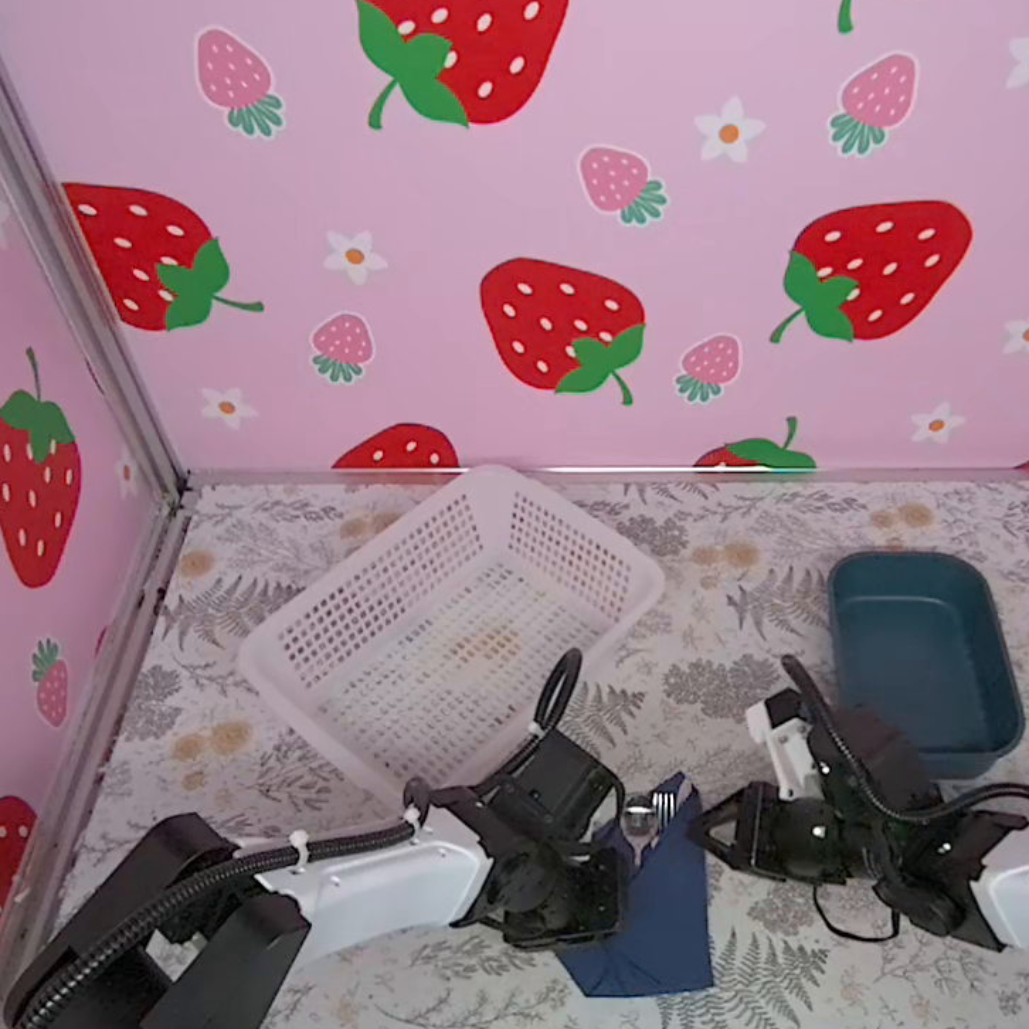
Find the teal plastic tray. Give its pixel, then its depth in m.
(923, 655), 1.108 m
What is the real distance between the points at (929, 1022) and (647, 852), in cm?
27.0
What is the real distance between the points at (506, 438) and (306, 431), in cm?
23.5
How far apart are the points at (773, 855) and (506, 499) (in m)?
0.503
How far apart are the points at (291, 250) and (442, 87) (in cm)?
24.2
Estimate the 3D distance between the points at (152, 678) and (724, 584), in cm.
61.1
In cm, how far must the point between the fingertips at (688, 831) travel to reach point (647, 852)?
8.8
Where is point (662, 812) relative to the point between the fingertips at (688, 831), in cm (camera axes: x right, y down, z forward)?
-1.6, 0.6, 9.5
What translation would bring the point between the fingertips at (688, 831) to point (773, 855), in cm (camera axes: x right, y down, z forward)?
5.7, -0.3, -8.6
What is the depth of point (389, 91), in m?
0.935
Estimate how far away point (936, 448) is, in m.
1.259
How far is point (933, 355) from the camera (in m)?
1.150
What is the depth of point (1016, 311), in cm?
111.5
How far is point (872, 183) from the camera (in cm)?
100.7
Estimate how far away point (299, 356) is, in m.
1.151
